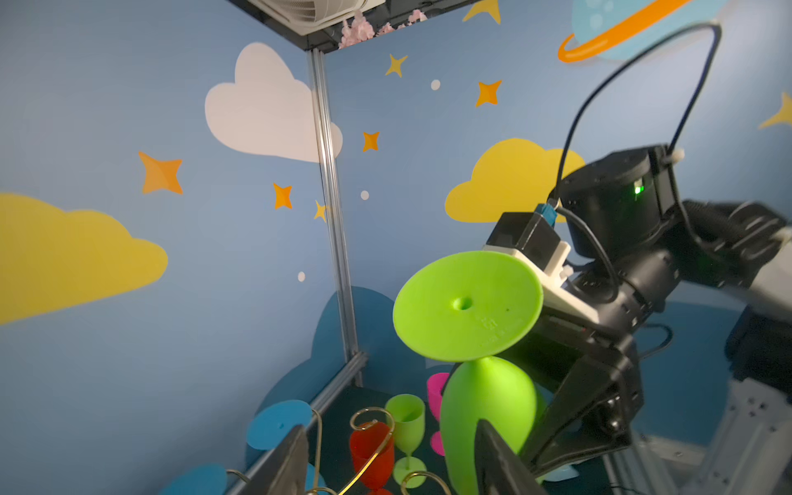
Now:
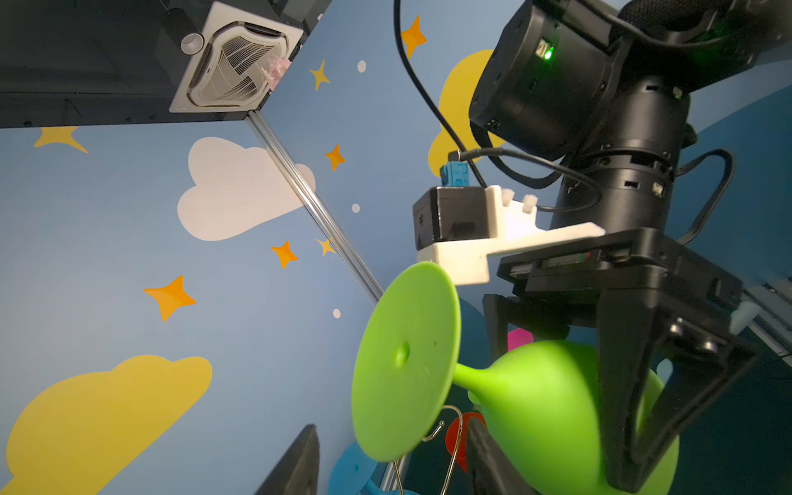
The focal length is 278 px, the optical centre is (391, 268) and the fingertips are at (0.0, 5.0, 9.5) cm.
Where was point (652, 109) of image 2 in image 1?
[658, 272]
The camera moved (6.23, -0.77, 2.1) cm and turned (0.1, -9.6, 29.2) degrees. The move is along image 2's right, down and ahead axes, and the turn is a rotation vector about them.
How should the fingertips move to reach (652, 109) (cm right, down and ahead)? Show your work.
In image 1: (658, 272)
Lens distortion: small
Without the rotation = (658, 272) rotated by (-0.1, 9.6, -29.2) degrees = (722, 103)
Parallax in x = 722 - 652 = 70 px
Pixels from centre = 722 - 391 = 331 px
Depth = (focal length · move right - pixels from centre · move ahead) / parallax = (278 · 6.23 - 331 · 2.1) / 70 = (1731.94 - 695.1) / 70 = 1036.84 / 70 = 14.8 cm
Right of the camera ≈ 13.9 cm
Down from the camera ≈ -7.9 cm
From the fingertips = (right, down, depth) - fingertips = (13.9, -7.9, 14.8) - (0.0, 5.0, 9.5) = (13.9, -12.9, 5.3) cm
Between the fingers? no
